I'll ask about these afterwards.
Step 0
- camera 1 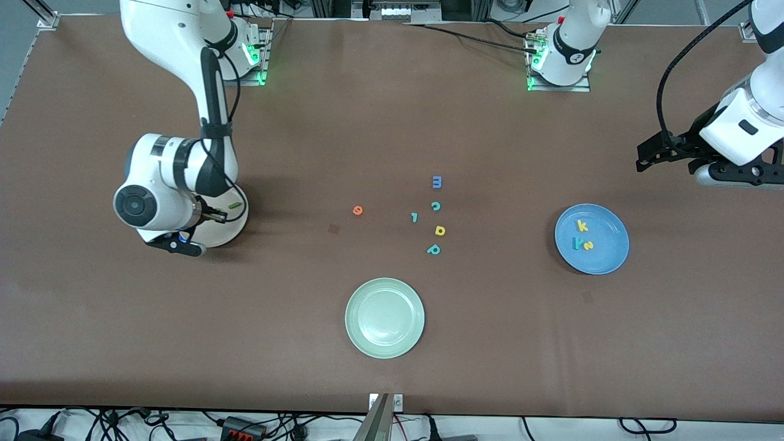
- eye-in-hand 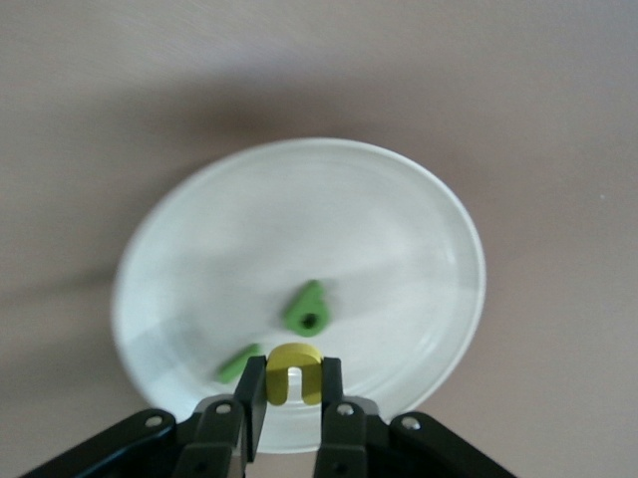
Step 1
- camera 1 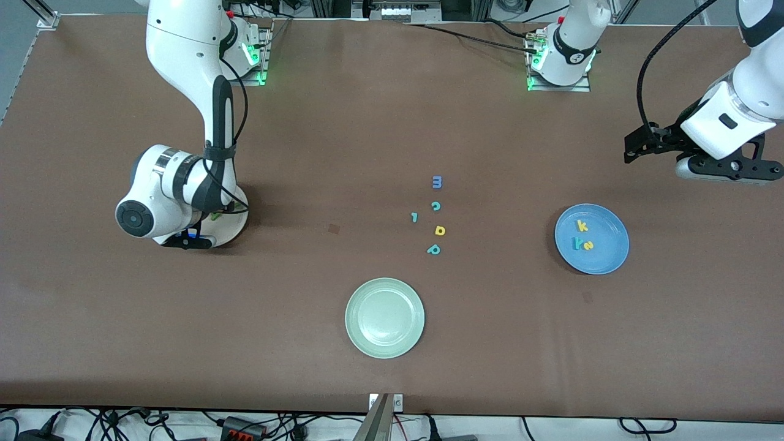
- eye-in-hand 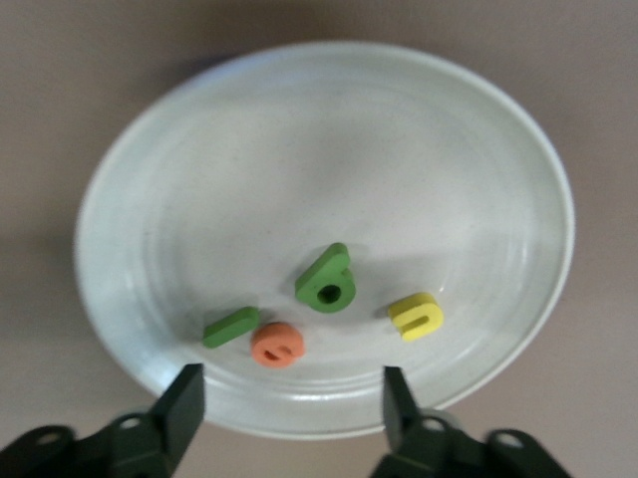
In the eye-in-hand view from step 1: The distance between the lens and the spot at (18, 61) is thirteen centimetres.
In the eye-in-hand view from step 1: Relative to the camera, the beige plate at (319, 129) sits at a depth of fourteen centimetres.
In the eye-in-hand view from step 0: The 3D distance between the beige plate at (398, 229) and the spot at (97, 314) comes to seventeen centimetres.
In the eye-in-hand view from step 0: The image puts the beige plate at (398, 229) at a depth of twenty-two centimetres.
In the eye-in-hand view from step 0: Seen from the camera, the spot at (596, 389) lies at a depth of thirty-one centimetres.
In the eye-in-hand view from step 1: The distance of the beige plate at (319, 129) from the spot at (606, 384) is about twenty-five centimetres.
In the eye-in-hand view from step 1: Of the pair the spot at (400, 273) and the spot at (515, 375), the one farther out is the spot at (515, 375).
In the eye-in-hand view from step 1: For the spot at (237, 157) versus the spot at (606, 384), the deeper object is the spot at (606, 384).
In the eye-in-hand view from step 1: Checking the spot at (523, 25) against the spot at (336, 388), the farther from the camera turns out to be the spot at (336, 388).
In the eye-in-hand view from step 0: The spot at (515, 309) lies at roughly twenty-six centimetres from the camera.
